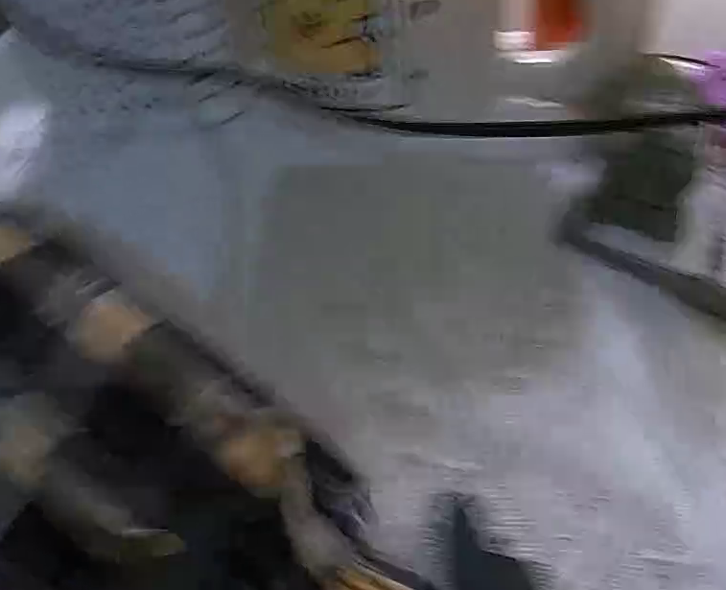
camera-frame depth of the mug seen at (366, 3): 16.1 cm
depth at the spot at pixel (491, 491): 12.6 cm
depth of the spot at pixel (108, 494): 10.5 cm
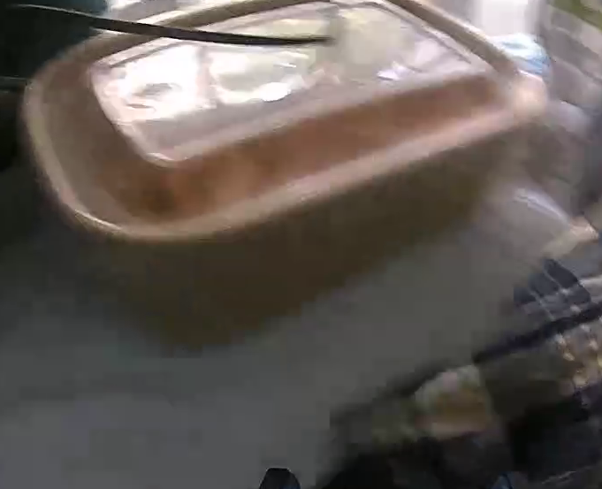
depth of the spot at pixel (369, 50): 18.2 cm
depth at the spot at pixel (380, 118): 15.8 cm
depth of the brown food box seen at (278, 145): 14.5 cm
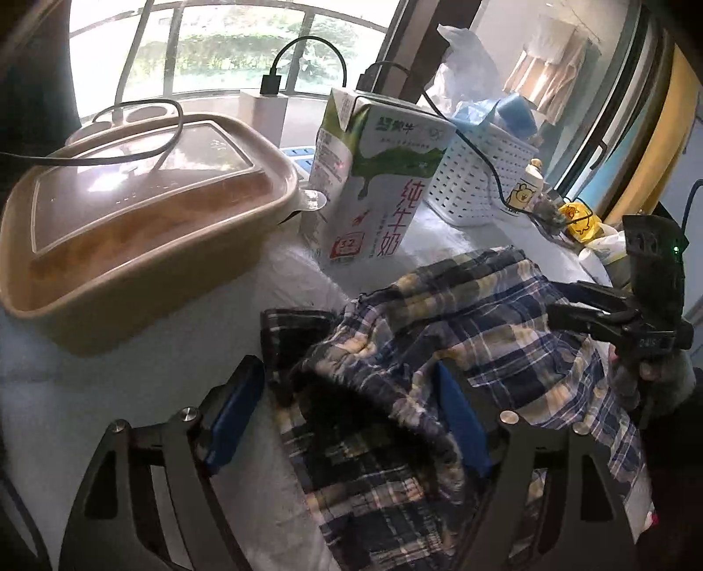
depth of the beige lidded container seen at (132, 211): 7.8 cm
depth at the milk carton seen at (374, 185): 13.8 cm
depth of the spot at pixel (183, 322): 11.9 cm
